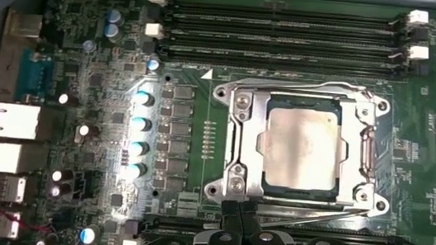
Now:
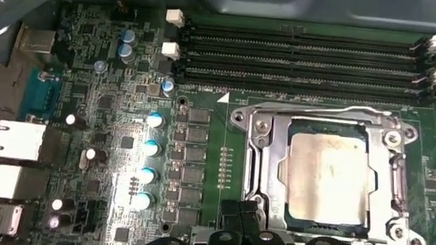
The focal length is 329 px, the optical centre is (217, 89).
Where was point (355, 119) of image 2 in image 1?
[331, 93]
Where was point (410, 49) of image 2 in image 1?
[388, 23]
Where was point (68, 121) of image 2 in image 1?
[61, 101]
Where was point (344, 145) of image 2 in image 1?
[319, 119]
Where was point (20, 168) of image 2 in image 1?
[20, 145]
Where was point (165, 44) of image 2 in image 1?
[148, 25]
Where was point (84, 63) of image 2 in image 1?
[73, 42]
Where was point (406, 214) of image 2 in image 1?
[373, 180]
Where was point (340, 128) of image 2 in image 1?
[317, 102]
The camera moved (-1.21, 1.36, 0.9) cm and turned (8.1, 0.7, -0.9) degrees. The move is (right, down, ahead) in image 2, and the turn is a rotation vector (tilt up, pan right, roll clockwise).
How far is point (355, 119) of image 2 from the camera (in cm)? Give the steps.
In image 1: (331, 93)
Lens distortion: small
Corrected for the turn = (331, 93) rotated by (-8.1, -0.7, 0.9) degrees = (327, 142)
Shift in x = 327 - 355 = -28 px
Pixels from centre = 327 - 217 = 110 px
Depth = (focal length · move right - pixels from centre · move ahead) / shift = (329 · (-1.21) - 110 · 0.9) / (-28) = (-398.09 - 99) / (-28) = -497.09 / (-28) = 17.8 cm
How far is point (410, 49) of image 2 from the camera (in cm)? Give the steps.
In image 1: (388, 23)
Lens distortion: small
Corrected for the turn = (388, 23) rotated by (-8.1, -0.7, 0.9) degrees = (381, 73)
Shift in x = 381 - 410 = -29 px
Pixels from centre = 381 - 217 = 164 px
Depth = (focal length · move right - pixels from centre · move ahead) / shift = (329 · (-1.21) - 164 · 0.9) / (-29) = (-398.09 - 147.6) / (-29) = -545.69 / (-29) = 18.8 cm
